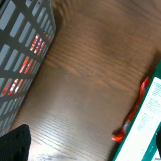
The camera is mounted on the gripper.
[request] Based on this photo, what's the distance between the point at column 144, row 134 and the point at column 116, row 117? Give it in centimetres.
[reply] 7.3 cm
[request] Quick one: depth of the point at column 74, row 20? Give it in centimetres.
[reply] 37.8 cm
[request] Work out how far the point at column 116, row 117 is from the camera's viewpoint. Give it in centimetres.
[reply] 36.4 cm
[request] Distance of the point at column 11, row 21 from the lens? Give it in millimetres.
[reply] 146 mm
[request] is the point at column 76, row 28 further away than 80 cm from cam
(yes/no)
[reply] no
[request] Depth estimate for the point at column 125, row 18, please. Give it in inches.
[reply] 14.7 in
